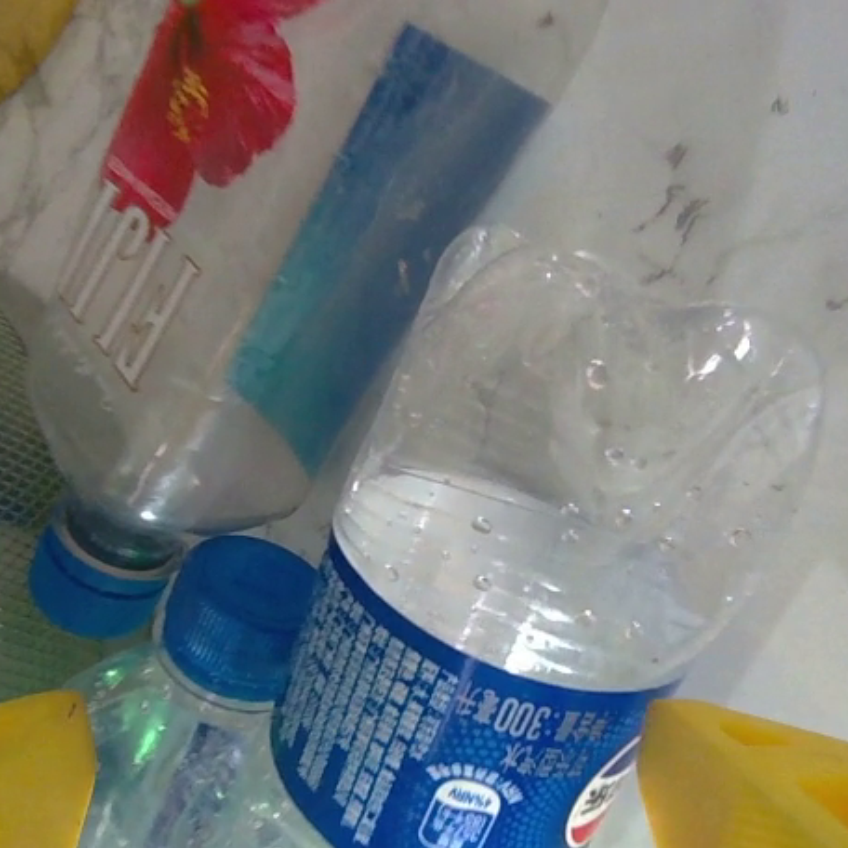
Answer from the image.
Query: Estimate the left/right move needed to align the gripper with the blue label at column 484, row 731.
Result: 1.4 cm right.
